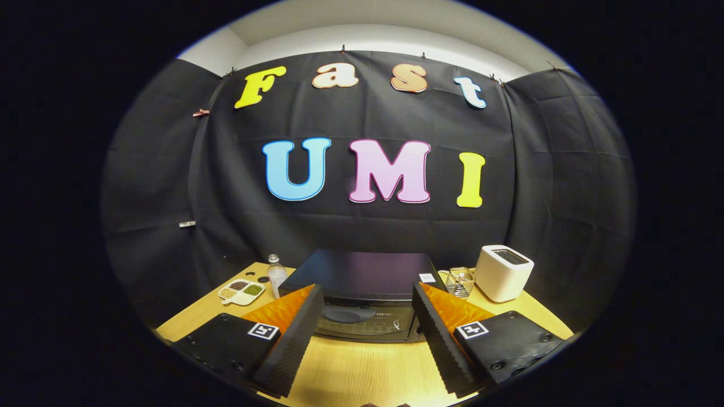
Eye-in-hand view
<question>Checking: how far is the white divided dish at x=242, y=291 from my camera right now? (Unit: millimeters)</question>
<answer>Around 469 mm</answer>
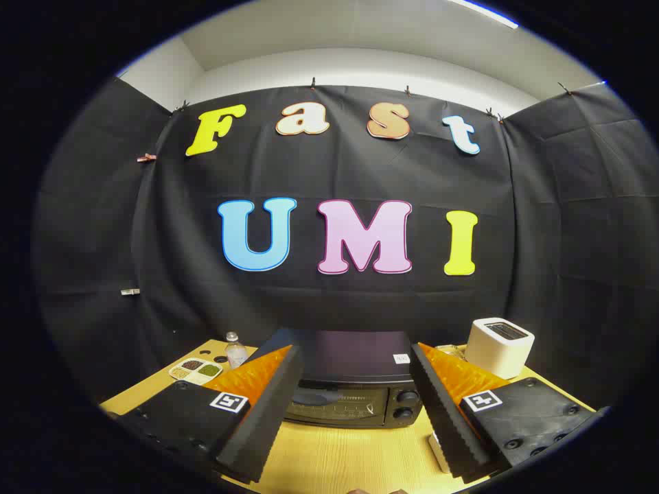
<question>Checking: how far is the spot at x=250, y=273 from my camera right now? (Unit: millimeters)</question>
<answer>Around 849 mm</answer>
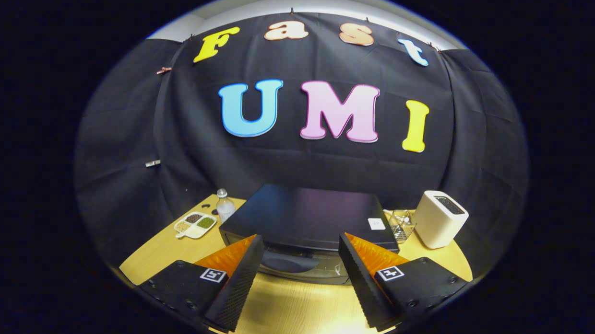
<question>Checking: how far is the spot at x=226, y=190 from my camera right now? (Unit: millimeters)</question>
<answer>Around 804 mm</answer>
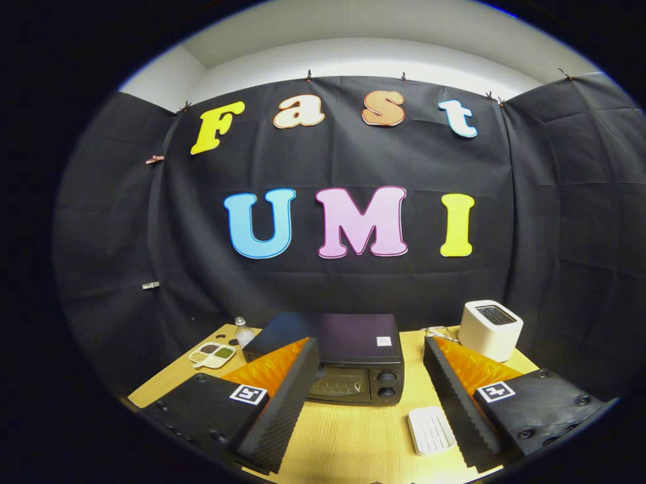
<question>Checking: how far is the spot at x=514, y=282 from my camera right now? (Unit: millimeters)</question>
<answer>Around 781 mm</answer>
